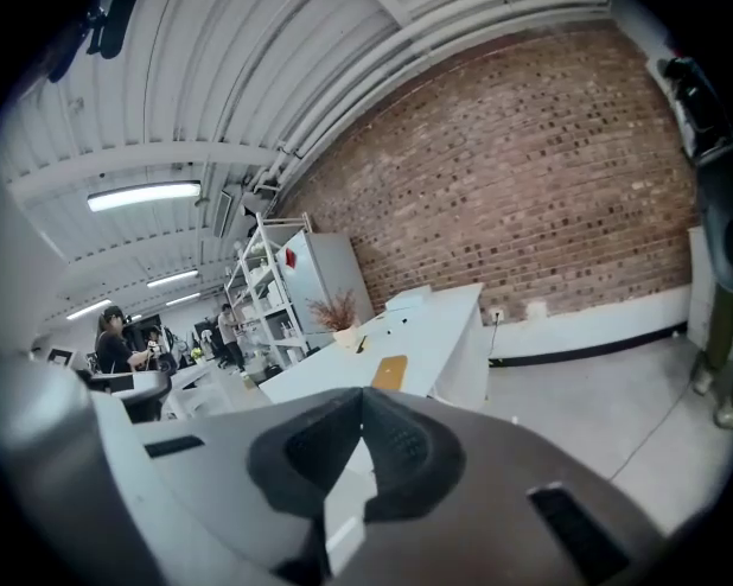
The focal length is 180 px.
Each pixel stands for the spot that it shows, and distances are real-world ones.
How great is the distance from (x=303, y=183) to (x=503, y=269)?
2416mm

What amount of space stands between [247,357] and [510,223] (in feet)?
15.39

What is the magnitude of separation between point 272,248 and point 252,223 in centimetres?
157.9

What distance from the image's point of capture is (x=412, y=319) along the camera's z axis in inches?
34.19

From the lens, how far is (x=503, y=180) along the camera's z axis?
0.94 metres

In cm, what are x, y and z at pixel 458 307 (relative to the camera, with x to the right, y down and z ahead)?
(43.3, 6.8, 79.1)

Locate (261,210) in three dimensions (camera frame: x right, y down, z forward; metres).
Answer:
(-1.645, -1.309, 2.455)

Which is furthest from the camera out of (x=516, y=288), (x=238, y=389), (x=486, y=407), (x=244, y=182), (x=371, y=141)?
(x=238, y=389)

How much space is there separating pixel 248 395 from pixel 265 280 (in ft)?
6.18

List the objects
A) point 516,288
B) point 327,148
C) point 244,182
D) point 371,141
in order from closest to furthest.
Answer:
point 516,288 → point 371,141 → point 327,148 → point 244,182

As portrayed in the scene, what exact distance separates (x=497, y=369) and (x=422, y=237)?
125.3cm

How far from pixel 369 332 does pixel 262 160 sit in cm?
234.6

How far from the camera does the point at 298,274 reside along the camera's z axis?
1.52 metres

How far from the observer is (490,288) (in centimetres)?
120.0

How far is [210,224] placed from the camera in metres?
2.56

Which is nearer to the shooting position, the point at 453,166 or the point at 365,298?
the point at 453,166

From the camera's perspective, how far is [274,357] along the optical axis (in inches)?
98.81

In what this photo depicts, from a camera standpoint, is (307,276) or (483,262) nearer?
(483,262)

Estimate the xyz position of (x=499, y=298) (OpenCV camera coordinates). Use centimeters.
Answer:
(100.0, 3.4, 117.0)

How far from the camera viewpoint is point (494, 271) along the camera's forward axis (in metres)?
1.16

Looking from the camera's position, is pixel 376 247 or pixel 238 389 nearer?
pixel 376 247

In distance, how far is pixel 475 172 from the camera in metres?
1.04

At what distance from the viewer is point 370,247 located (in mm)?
1747
